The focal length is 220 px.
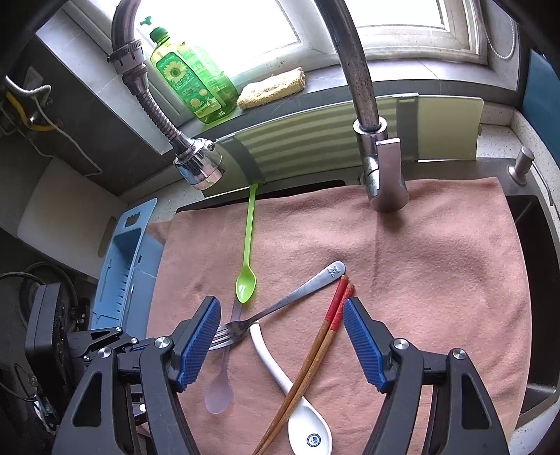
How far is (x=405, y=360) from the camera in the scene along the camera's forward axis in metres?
0.061

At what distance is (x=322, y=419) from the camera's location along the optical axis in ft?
0.463

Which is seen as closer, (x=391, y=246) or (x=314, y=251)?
(x=391, y=246)

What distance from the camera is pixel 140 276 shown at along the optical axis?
12.20 inches

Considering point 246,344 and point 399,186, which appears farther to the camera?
point 246,344

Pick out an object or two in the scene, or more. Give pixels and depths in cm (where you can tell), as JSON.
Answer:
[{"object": "metal fork", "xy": [280, 305], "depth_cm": 22.0}, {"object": "green plastic spoon", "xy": [246, 287], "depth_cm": 24.3}, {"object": "blue slotted utensil holder", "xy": [123, 266], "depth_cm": 40.8}, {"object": "white ceramic spoon", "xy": [308, 431]}, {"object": "translucent spoon", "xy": [219, 389], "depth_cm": 20.5}]

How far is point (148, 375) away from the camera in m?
0.052

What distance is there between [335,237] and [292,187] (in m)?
0.130

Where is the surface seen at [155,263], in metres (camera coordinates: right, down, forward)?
(-0.232, 0.037, 0.349)

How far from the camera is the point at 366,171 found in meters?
0.210

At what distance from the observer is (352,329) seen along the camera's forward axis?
96 mm

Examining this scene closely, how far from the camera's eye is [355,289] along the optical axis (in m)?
0.197

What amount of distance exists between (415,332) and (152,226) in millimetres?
530

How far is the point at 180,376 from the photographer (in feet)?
0.198

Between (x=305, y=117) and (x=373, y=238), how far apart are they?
0.165 m

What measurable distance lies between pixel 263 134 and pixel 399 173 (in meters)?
0.189

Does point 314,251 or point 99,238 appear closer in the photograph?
point 314,251

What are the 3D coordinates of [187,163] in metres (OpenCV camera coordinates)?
(-0.101, -0.085, 0.204)
